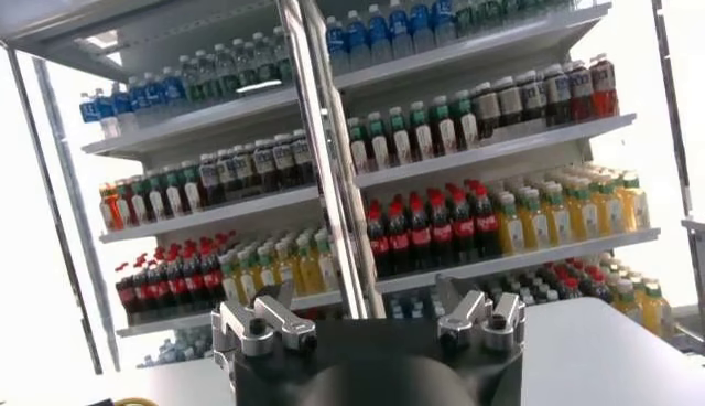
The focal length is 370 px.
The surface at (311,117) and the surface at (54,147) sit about one hundred seventy-six centimetres from each other.
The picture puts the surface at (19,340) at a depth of two hundred eighteen centimetres.
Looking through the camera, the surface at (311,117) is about one hundred seven centimetres away.
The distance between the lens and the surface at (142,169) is one hundred seventy centimetres.
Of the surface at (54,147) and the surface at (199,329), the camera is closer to the surface at (199,329).
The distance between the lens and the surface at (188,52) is one hundred fifty-six centimetres.
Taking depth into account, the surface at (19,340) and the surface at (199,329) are one hundred fifty-seven centimetres apart.
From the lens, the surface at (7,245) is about two hundred twelve centimetres away.
